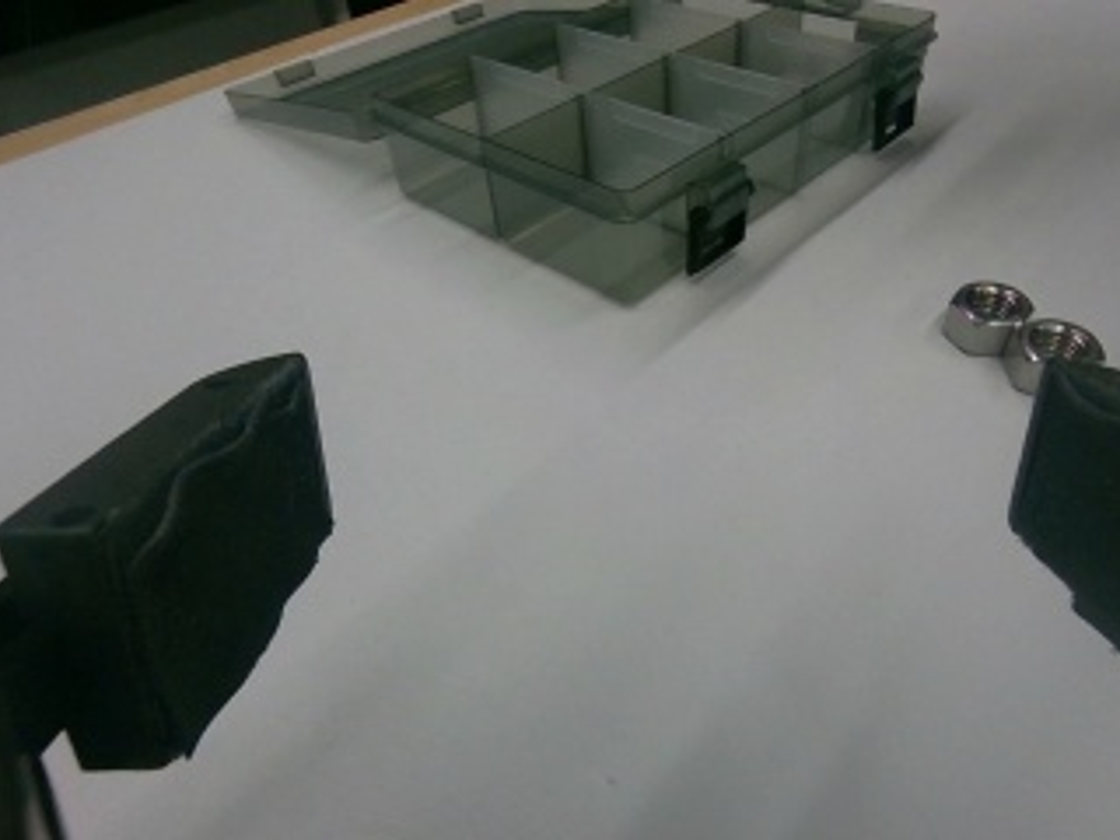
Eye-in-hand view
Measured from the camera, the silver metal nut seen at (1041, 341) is 21.2 cm away.
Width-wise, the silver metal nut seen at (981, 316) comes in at 1.9 cm.
